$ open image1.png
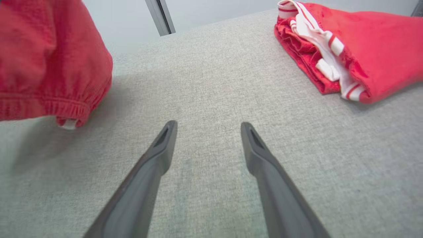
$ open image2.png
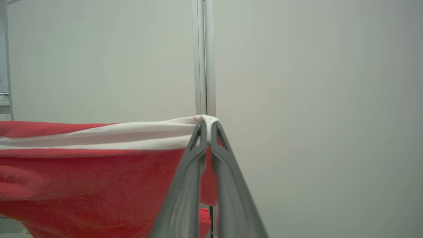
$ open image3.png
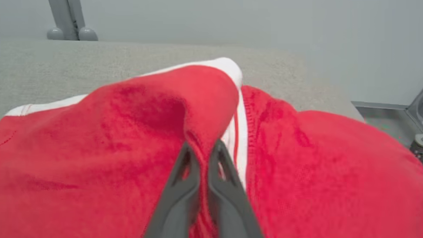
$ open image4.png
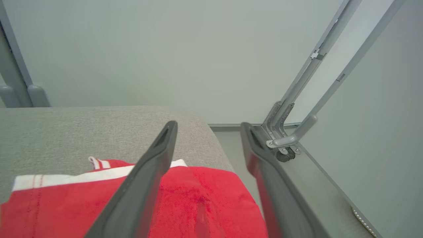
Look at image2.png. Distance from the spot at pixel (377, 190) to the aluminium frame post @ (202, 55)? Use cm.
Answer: Around 71.1 cm.
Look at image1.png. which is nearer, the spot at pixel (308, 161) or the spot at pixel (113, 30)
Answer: The spot at pixel (308, 161) is closest.
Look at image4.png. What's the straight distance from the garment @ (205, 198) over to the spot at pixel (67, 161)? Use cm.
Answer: ~18.0 cm
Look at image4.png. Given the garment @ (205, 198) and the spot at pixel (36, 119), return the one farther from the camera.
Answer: It's the spot at pixel (36, 119).
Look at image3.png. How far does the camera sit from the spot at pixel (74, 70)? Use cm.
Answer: Its depth is about 26.8 cm.
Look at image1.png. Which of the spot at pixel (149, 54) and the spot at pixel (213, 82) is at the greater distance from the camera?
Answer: Probably the spot at pixel (149, 54).
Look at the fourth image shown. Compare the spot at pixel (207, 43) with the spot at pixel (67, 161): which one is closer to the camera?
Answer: That's the spot at pixel (67, 161).
